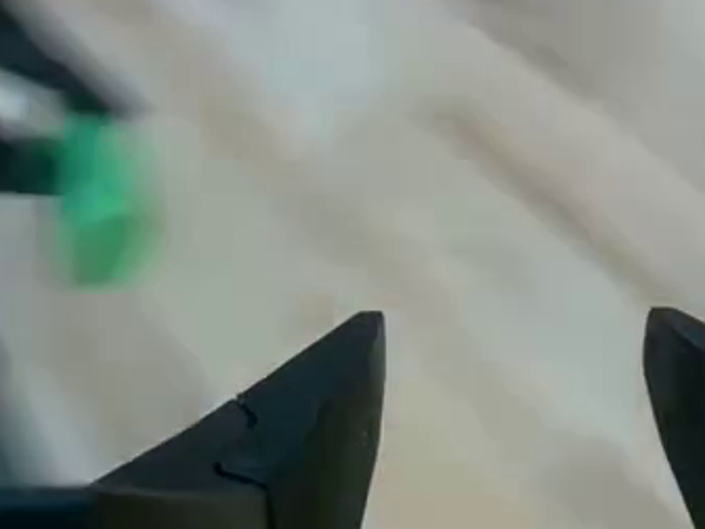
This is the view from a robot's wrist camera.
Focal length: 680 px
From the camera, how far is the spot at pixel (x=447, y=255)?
25.7 cm.
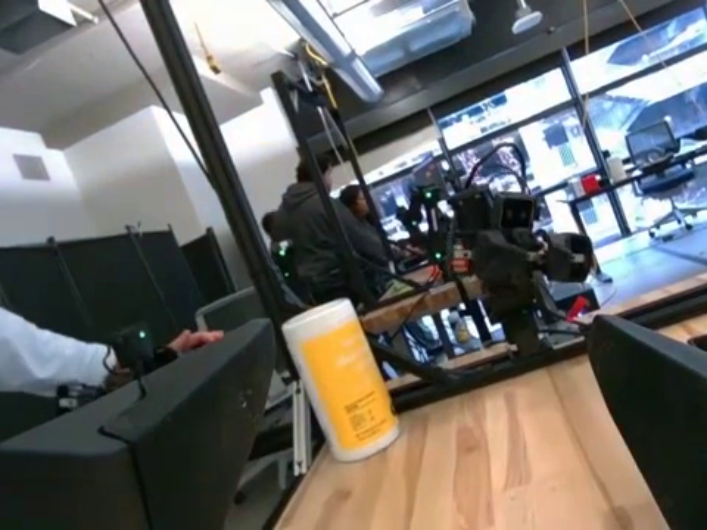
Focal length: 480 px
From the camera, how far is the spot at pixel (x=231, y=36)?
347.9 cm.
